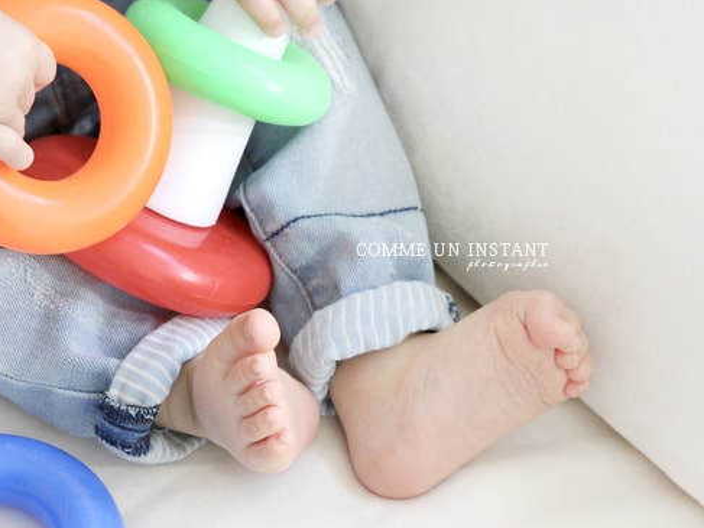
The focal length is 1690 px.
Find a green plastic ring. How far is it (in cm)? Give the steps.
Location: (230, 64)
Edge pixels: (126, 12), (324, 113)
Size in the image = √((324 − 126)² + (113 − 12)²) = 222 px
Physical size ≈ 10.0 cm
Depth = focal length × physical size / size in the image = 1690 × 10.0 / 222 = 76.1 cm
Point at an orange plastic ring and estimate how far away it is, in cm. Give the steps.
Location: (114, 149)
Edge pixels: (5, 245), (129, 22)
Size in the image = √((129 − 5)² + (245 − 22)²) = 255 px
Physical size ≈ 11.1 cm
Depth = focal length × physical size / size in the image = 1690 × 11.1 / 255 = 73.6 cm
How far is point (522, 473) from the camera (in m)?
0.808
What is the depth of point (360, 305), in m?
0.800
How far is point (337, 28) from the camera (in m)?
0.857
